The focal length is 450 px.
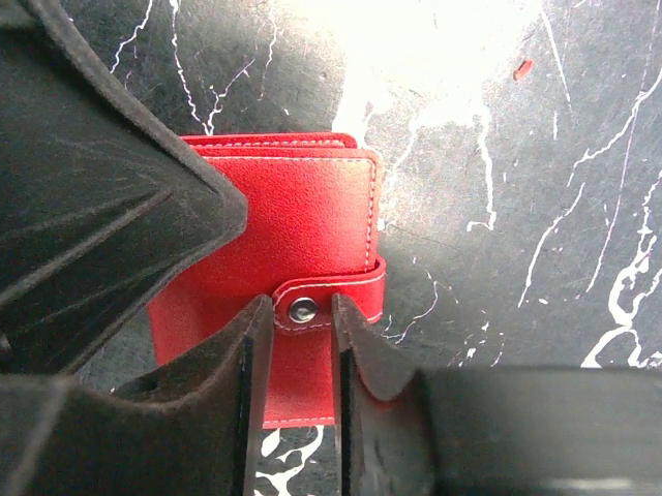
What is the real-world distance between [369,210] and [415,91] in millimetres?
43

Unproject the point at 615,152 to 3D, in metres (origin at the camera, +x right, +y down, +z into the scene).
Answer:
(0.104, -0.035, 0.164)

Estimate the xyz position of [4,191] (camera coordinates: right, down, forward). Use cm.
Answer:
(-5.2, -0.9, 7.1)

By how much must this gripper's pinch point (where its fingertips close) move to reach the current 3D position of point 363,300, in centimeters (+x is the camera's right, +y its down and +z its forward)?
(2.1, -0.2, 0.2)

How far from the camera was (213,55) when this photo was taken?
5.33 inches

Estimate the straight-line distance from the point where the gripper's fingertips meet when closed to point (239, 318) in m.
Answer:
0.032

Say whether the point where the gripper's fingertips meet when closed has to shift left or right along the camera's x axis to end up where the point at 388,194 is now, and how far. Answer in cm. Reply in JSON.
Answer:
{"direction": "right", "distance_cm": 3.1}

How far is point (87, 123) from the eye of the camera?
0.255 ft

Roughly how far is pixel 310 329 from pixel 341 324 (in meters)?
0.039

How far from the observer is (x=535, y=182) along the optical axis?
0.165 m

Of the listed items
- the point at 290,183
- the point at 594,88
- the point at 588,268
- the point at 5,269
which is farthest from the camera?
the point at 588,268

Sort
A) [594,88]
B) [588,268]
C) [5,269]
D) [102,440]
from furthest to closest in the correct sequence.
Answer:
[588,268]
[594,88]
[5,269]
[102,440]

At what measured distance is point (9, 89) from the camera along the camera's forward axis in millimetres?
65

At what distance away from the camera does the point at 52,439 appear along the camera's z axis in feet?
0.103

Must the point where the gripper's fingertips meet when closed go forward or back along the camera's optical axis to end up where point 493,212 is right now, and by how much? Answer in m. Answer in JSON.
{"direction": "forward", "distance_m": 0.018}

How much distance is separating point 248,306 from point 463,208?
0.086m

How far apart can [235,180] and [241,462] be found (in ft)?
0.252

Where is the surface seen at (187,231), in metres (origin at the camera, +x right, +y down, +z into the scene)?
(-0.036, -0.004, 0.111)

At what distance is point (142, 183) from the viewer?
0.307 ft

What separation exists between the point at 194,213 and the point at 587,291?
0.161 meters

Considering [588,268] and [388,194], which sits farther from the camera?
[588,268]

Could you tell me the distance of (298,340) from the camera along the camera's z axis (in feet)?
0.499

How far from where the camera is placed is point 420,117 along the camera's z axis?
151mm

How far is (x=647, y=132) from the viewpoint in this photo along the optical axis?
6.40 inches

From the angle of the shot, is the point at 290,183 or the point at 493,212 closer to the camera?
the point at 290,183

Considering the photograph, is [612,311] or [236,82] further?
[612,311]

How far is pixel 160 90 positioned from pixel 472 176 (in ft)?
0.354
